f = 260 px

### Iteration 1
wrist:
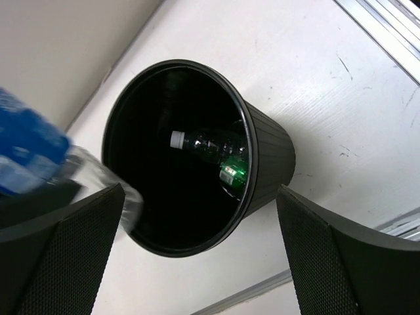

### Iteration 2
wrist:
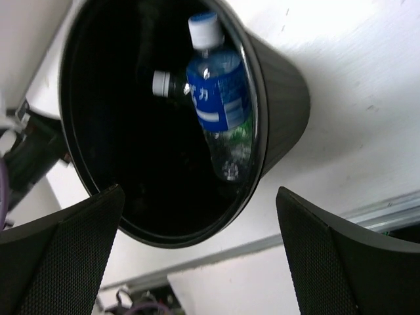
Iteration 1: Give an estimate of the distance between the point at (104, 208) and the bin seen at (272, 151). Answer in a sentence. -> The Euclidean distance from the point at (104, 208) to the bin seen at (272, 151) measures 25.8cm.
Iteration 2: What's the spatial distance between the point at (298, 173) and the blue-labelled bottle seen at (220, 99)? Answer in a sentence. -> The vector from the point at (298, 173) to the blue-labelled bottle seen at (220, 99) has a length of 22.9cm.

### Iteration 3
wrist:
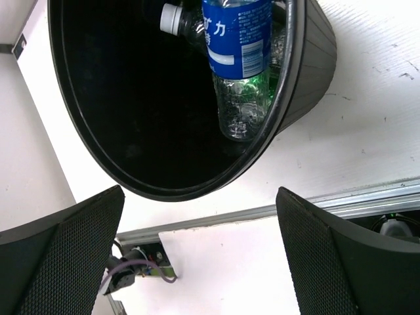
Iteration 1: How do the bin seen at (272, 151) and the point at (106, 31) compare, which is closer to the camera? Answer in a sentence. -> Comparing how far the bin seen at (272, 151) and the point at (106, 31) are from the camera, the nearer is the bin seen at (272, 151).
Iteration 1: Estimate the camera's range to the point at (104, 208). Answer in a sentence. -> The camera's distance to the point at (104, 208) comes out to 12.3cm.
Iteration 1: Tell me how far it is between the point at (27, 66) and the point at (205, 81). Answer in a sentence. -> Measured point to point, the point at (27, 66) and the point at (205, 81) are 57.7cm apart.
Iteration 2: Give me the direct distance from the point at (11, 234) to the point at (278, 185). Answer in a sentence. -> The Euclidean distance from the point at (11, 234) to the point at (278, 185) measures 41.3cm.
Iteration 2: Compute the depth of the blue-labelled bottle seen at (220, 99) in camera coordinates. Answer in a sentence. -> Relative to the camera, the blue-labelled bottle seen at (220, 99) sits at a depth of 26.3cm.
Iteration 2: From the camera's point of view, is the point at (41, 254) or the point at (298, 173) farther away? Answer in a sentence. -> Of the two, the point at (298, 173) and the point at (41, 254), the farther is the point at (298, 173).
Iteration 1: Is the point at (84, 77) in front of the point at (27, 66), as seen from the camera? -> no
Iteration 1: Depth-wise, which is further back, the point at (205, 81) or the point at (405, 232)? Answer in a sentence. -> Given the point at (205, 81) and the point at (405, 232), the farther one from the lens is the point at (405, 232).
